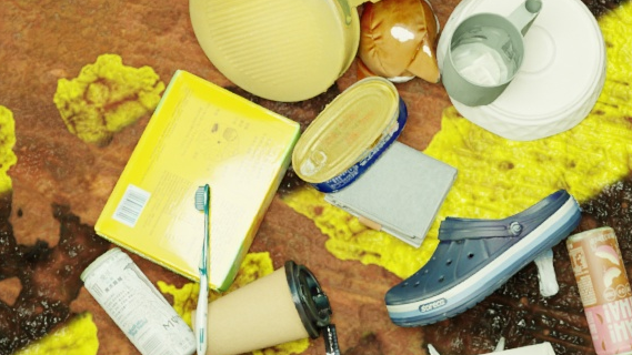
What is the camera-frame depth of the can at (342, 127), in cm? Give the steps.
Edges: (302, 180), (395, 87)
Physical span across the view ≈ 15.0 cm
Span in the image = sqrt((395 - 302)^2 + (180 - 87)^2) = 132 px
Focal length ≈ 1020 px
Distance = focal length * physical span / span in the image = 1020 * 15.0 / 132 = 115.9 cm
